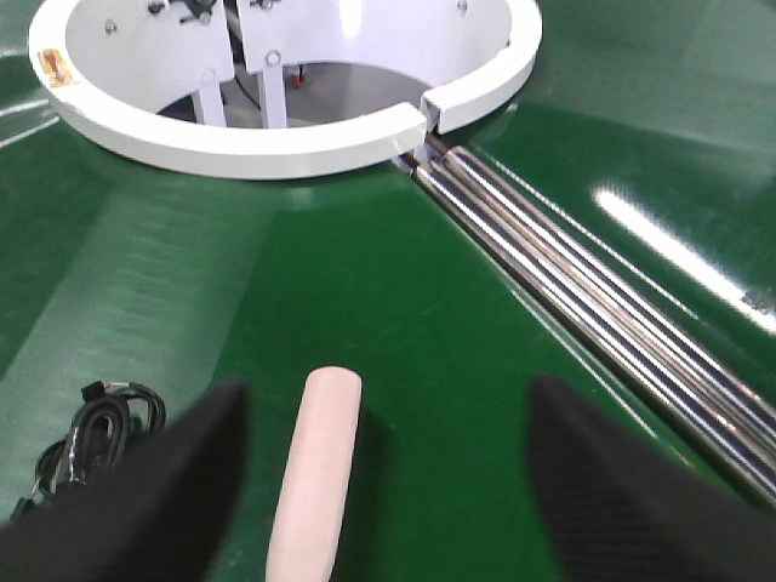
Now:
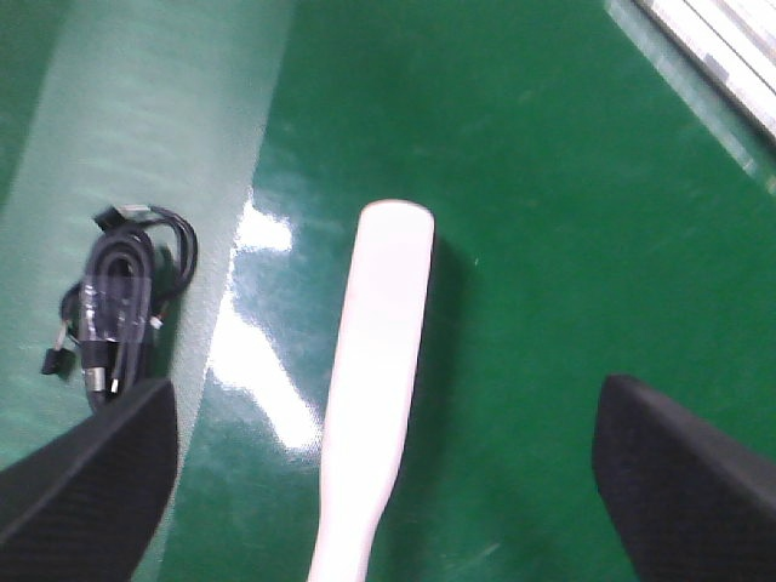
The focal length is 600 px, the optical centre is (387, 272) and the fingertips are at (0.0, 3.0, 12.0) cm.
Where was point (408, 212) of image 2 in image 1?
[343, 373]
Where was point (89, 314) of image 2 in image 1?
[71, 456]
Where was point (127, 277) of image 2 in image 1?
[107, 432]
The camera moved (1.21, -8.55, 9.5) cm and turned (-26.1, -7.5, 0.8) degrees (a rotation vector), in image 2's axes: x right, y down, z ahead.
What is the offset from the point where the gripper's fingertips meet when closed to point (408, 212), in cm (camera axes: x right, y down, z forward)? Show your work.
In image 1: (343, 373)
Lens distortion: small
Without the rotation = (343, 373) rotated by (26.1, 7.5, -0.8) degrees = (422, 93)
Shift in y = 93 − 212 = -119 px
Pixels from centre = 93 − 272 = -179 px
Depth = (focal length × move down − pixels from centre × move ahead) / shift = (600 × (-8.55) − (-179) × 9.5) / (-119) = (-5130 − (-1700.5)) / (-119) = -3429.5 / (-119) = 28.8 cm
Right of the camera = (x − centre x) × depth / focal length = (408 − 387) × 28.8 / 600 = 1.0 cm
Down from the camera = (y − centre y) × depth / focal length = (212 − 272) × 28.8 / 600 = -2.9 cm
Offset = (right, down, depth) − fingertips = (1.0, -2.9, 28.8) − (0.0, 3.0, 12.0) = (1.0, -5.9, 16.8) cm
Would closing now pinch that exact spot? no
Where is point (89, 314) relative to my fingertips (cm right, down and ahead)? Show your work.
In image 1: (71, 456)
Lens distortion: small
Without the rotation = (71, 456) rotated by (26.1, 7.5, -0.8) degrees = (175, 177)
Shift in y = 177 − 314 = -137 px
Pixels from centre = 177 − 272 = -95 px
Depth = (focal length × move down − pixels from centre × move ahead) / shift = (600 × (-8.55) − (-95) × 9.5) / (-137) = (-5130 − (-902.5)) / (-137) = -4227.5 / (-137) = 30.9 cm
Right of the camera ≈ -15.2 cm
Down from the camera ≈ 2.1 cm
Offset = (right, down, depth) − fingertips = (-15.2, 2.1, 30.9) − (0.0, 3.0, 12.0) = (-15.2, -0.9, 18.9) cm
Would closing now pinch that exact spot? no
